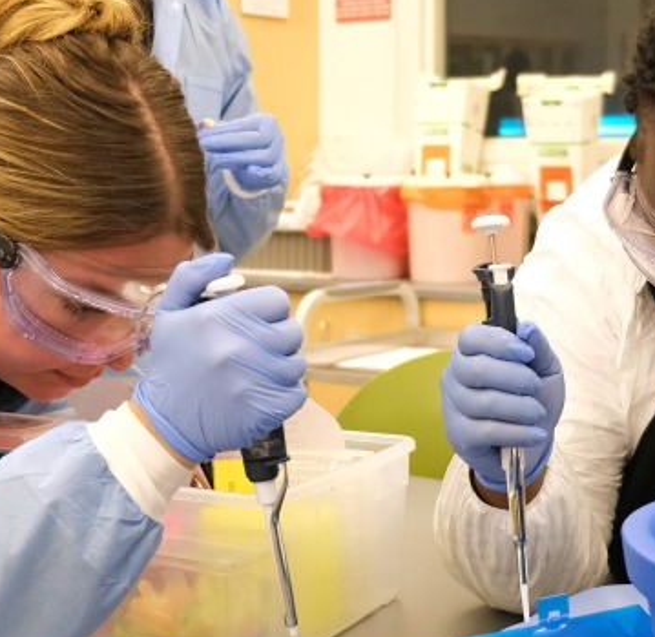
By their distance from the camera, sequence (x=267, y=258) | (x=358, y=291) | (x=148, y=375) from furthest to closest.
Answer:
(x=267, y=258), (x=358, y=291), (x=148, y=375)

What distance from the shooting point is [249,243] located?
2.22 m

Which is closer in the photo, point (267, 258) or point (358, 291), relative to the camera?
point (358, 291)

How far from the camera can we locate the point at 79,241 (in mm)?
1093

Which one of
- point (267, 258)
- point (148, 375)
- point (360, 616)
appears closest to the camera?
point (148, 375)

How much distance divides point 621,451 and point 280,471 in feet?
1.60

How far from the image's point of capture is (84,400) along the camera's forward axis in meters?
1.51

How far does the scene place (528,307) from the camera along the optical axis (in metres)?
1.36

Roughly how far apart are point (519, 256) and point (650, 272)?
2.43 m

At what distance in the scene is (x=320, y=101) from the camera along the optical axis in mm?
4234

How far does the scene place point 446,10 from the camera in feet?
13.6

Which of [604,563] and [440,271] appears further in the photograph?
[440,271]

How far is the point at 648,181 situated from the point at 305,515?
0.41m

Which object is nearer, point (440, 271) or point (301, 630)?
point (301, 630)

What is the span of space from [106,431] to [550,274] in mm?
561

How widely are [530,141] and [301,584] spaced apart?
2535 millimetres

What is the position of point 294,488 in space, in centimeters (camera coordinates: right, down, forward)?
(-3, 15, 117)

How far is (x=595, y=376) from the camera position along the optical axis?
4.34 feet

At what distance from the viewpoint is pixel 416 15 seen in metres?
4.07

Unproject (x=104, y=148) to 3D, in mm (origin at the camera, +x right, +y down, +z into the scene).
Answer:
(-178, -136, 1084)

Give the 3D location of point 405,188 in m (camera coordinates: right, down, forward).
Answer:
(0.21, -0.34, 3.51)

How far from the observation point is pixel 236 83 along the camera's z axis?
2.43 metres

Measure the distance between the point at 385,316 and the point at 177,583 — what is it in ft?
8.11
